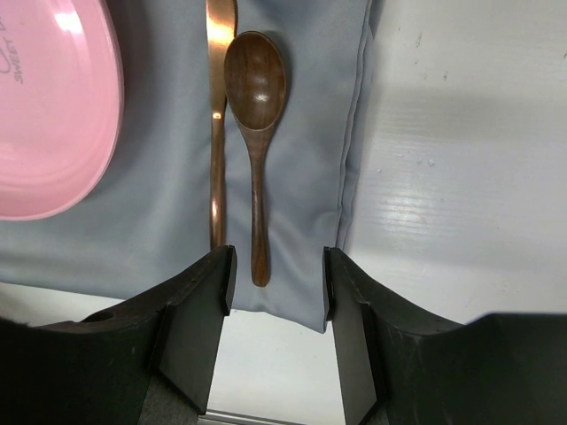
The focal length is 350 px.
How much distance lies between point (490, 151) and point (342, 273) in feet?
0.432

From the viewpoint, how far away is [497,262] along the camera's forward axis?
220 millimetres

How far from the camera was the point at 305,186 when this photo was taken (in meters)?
0.209

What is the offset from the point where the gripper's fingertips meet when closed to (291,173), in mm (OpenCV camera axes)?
(6, -40, 56)

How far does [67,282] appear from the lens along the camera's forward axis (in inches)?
10.46

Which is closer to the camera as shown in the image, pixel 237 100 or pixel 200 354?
pixel 200 354

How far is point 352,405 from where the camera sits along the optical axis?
89 mm

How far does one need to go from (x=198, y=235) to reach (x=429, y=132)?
0.157 meters

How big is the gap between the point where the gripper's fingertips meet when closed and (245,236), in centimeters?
8.6

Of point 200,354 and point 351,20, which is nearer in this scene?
point 200,354

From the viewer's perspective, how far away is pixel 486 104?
17.8cm

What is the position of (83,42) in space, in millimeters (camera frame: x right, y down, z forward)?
(-110, -89, 182)

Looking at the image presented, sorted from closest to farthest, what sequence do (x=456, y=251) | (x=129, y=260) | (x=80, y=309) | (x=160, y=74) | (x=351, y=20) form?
(x=351, y=20), (x=160, y=74), (x=456, y=251), (x=129, y=260), (x=80, y=309)

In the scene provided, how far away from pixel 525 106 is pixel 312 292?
168 millimetres

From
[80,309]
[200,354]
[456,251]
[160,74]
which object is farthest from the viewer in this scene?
[80,309]

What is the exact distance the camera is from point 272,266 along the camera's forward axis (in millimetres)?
241

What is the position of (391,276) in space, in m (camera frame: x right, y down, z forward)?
(0.068, 0.045, 0.235)

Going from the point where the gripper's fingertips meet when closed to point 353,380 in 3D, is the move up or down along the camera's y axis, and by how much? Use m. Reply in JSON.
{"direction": "down", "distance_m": 0.024}

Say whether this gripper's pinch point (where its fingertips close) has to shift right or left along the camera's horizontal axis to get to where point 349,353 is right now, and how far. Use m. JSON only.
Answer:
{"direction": "right", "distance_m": 0.021}

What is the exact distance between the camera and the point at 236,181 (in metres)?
0.214

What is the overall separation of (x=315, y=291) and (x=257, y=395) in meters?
0.142

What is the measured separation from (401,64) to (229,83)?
0.087 m

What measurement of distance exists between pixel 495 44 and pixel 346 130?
0.080 metres

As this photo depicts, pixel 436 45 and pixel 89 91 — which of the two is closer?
pixel 436 45

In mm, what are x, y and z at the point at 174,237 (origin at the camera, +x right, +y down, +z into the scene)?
(-80, 19, 240)

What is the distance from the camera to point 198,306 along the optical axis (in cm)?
10.0

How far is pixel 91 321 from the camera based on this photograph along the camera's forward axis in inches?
2.80
